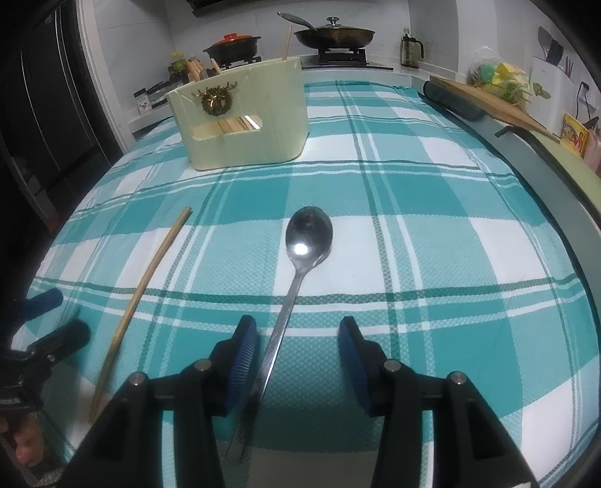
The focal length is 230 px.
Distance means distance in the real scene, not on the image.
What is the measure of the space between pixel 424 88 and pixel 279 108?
487 millimetres

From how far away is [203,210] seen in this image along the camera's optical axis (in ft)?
0.741

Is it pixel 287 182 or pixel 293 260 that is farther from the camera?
pixel 287 182

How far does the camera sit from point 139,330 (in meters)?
0.145

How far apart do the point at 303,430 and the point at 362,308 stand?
0.270 ft

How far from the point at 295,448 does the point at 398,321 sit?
0.097 m

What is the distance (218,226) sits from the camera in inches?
8.12

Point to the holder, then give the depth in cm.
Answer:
(244, 128), 23.3 cm

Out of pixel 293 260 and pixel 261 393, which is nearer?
pixel 261 393

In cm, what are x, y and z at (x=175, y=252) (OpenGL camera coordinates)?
(-11.2, 0.7, -19.2)

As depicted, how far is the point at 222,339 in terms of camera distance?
0.138 meters

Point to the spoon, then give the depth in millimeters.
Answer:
(297,278), 160 millimeters

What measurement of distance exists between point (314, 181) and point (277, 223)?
6.9 centimetres

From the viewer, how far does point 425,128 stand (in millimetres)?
301

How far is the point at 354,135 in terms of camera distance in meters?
0.290

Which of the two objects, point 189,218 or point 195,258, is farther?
point 189,218

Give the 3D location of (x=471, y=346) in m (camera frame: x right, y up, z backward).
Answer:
(0.113, -0.056, -0.109)

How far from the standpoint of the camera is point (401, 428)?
0.047m

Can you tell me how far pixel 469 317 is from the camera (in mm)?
121
